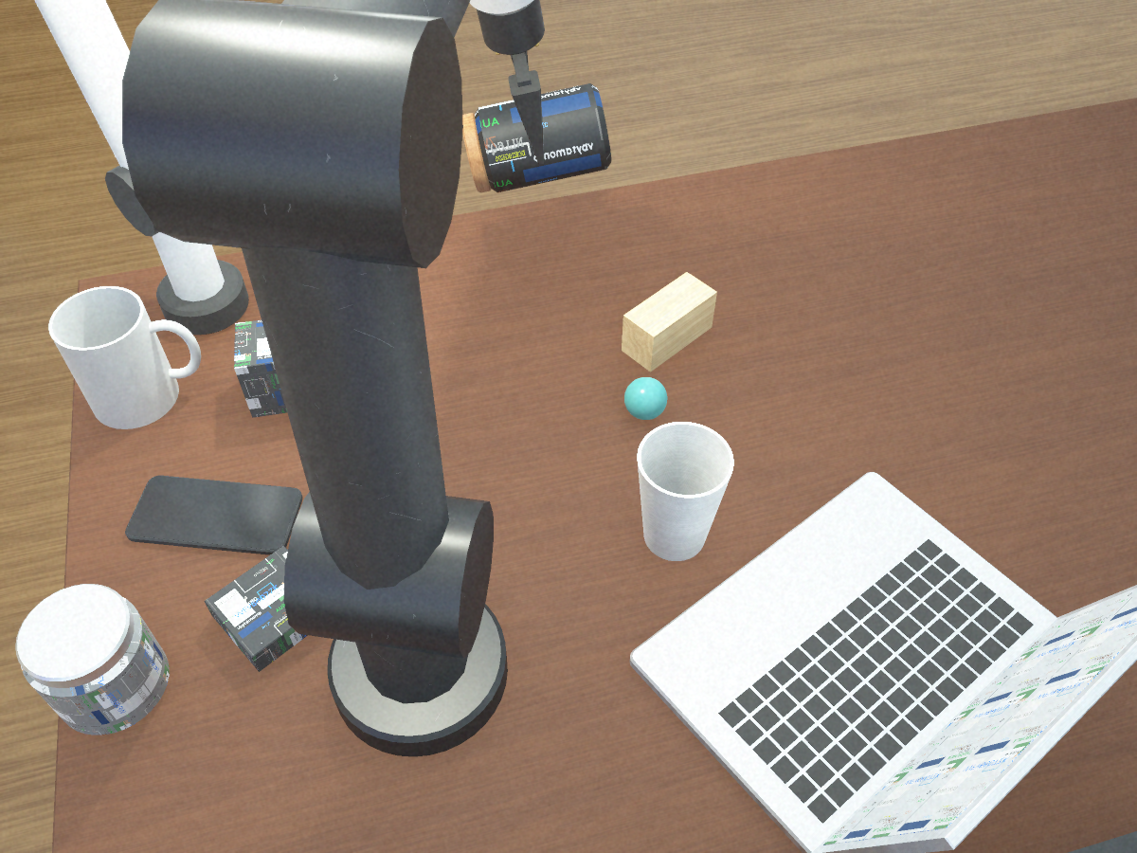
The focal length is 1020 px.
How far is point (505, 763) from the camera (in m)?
0.80
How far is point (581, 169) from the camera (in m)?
1.07
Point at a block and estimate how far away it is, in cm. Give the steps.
Position in the image: (668, 321)
Opposite edges: (624, 352), (712, 288)
Size in pixels = sqrt((712 - 624)^2 + (352 - 288)^2) = 109 px
Actual size ≈ 11.3 cm
Depth = focal length * actual size / size in pixels = 1020 * 11.3 / 109 = 105.7 cm
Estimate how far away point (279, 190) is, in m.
0.43
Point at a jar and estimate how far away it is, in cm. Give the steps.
Position in the image: (92, 659)
Opposite edges: (49, 596), (134, 723)
Size in pixels = sqrt((134 - 49)^2 + (723 - 596)^2) = 153 px
Actual size ≈ 12.0 cm
Depth = focal length * actual size / size in pixels = 1020 * 12.0 / 153 = 80.0 cm
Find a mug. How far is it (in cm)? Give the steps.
Position in the image: (125, 365)
Opposite edges: (95, 287), (165, 413)
Size in pixels = sqrt((165 - 95)^2 + (413 - 287)^2) = 144 px
Actual size ≈ 13.7 cm
Depth = focal length * actual size / size in pixels = 1020 * 13.7 / 144 = 97.0 cm
